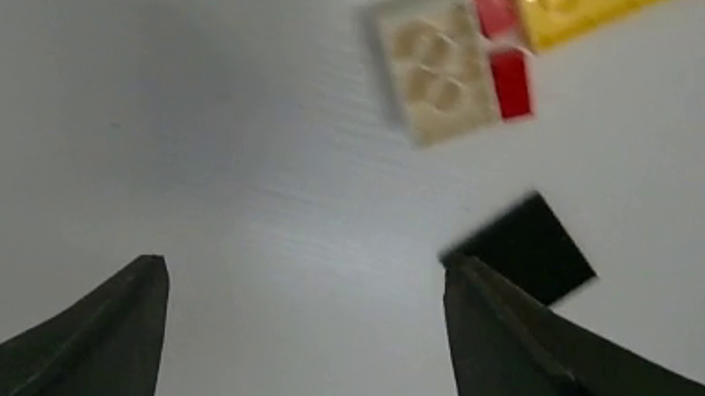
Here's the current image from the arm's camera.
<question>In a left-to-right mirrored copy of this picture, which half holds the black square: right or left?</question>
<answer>left</answer>
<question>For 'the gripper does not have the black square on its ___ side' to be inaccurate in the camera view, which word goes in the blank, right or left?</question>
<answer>right</answer>
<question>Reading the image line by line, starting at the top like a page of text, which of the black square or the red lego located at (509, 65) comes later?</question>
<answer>the black square</answer>
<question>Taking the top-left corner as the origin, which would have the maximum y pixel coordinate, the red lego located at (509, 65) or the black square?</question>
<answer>the black square</answer>
